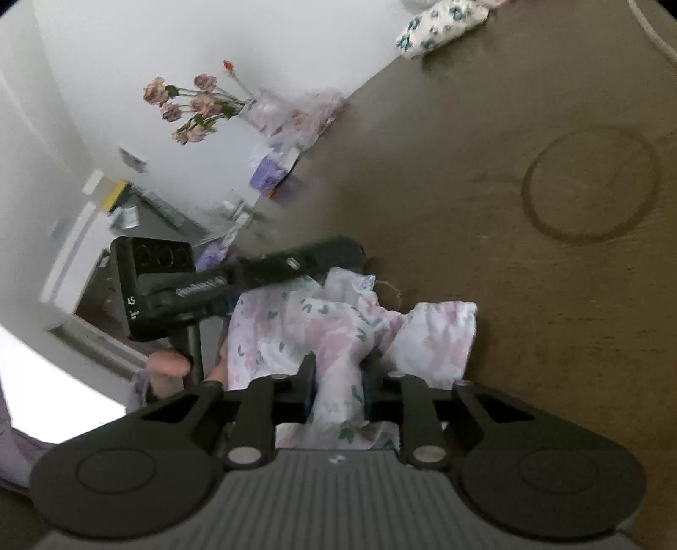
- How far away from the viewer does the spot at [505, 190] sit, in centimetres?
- 14.9 centimetres
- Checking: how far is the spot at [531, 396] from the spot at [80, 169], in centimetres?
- 374.5 centimetres
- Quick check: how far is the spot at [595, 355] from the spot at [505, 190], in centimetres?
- 10.3 centimetres
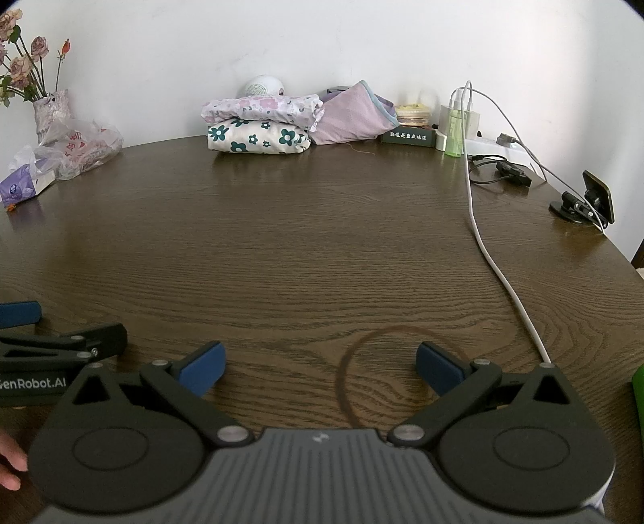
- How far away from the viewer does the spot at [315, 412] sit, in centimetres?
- 13.4 centimetres
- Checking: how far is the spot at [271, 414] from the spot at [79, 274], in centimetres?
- 22.5 centimetres
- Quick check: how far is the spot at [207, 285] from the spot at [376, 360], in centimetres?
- 12.7 centimetres
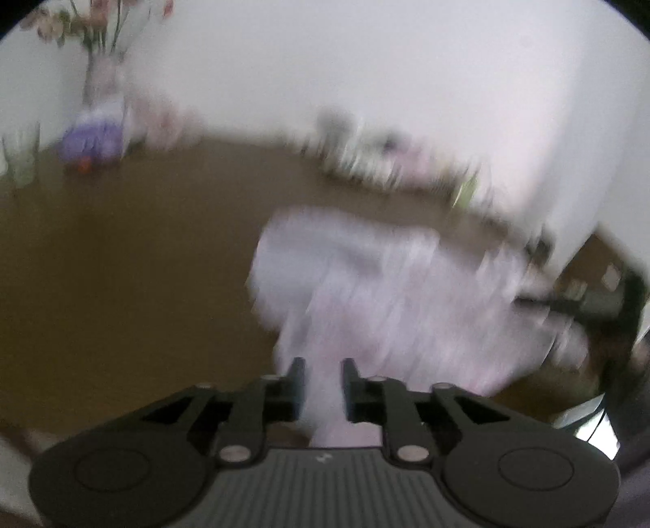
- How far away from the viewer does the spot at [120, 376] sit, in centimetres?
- 18.6 centimetres
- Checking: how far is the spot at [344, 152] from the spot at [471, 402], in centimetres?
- 61.9 centimetres
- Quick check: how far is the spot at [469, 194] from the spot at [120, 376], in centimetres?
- 90.4 centimetres
